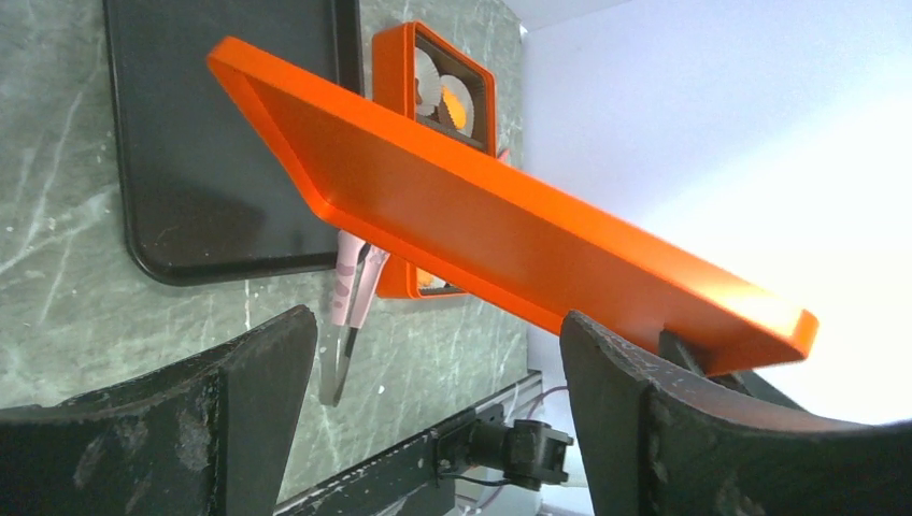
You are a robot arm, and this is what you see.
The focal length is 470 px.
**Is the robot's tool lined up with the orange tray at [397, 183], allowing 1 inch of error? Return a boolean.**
false

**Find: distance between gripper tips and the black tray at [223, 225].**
~12.0 inches

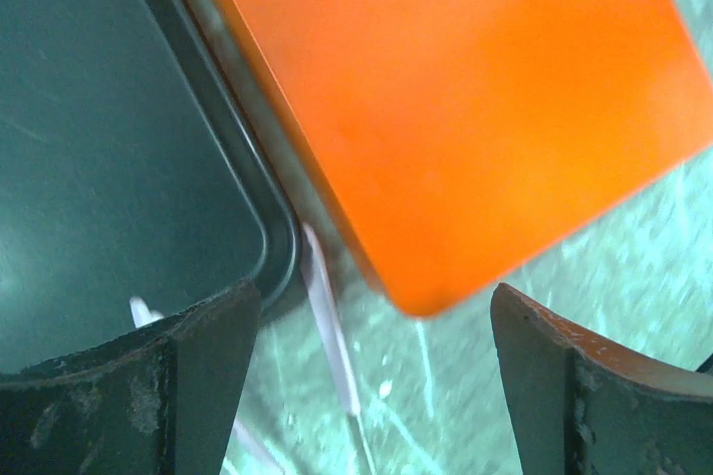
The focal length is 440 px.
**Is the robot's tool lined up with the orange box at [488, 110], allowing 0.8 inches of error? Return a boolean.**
false

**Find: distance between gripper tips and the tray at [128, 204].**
~5.3 inches

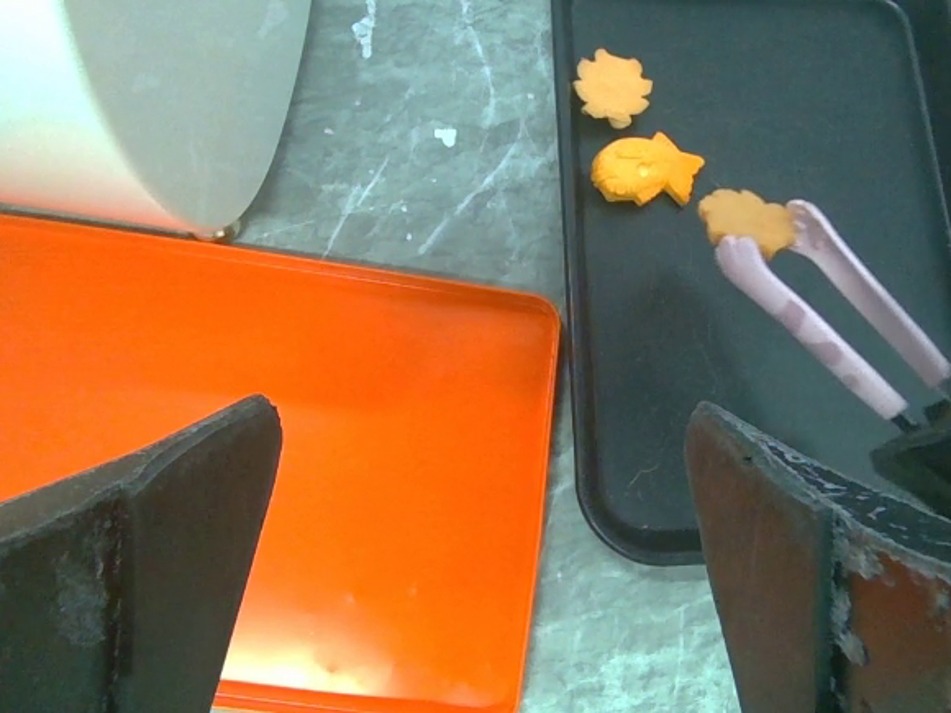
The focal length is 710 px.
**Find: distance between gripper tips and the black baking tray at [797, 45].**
~14.9 inches

